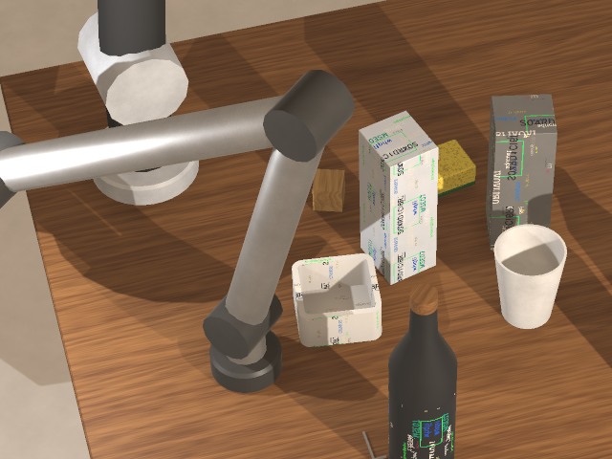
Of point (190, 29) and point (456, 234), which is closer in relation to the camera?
point (456, 234)

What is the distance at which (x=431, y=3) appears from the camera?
2980 mm

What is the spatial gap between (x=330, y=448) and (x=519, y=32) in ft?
2.56

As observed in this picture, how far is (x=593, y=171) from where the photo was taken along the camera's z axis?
8.975ft

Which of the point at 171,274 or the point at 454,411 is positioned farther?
the point at 171,274

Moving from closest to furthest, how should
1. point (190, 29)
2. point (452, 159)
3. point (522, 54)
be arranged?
point (452, 159) → point (522, 54) → point (190, 29)

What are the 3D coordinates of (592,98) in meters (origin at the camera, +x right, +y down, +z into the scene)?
(0.392, -0.179, 2.832)

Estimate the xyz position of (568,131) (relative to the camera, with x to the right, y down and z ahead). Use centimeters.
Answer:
(35.4, -13.2, 278.9)

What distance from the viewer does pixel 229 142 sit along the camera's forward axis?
7.099ft

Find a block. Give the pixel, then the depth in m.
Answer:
(329, 190), 2.673 m

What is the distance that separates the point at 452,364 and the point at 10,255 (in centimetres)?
143.4

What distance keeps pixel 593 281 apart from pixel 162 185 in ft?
1.88

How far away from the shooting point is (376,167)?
249.7cm

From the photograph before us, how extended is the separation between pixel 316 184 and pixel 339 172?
0.122ft

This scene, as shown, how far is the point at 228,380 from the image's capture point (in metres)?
2.48

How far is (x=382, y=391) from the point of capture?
8.174 ft

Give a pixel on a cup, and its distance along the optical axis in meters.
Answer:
(529, 273), 2.570 meters

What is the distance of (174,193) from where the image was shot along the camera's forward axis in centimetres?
271.8

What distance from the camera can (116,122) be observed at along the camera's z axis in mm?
2659
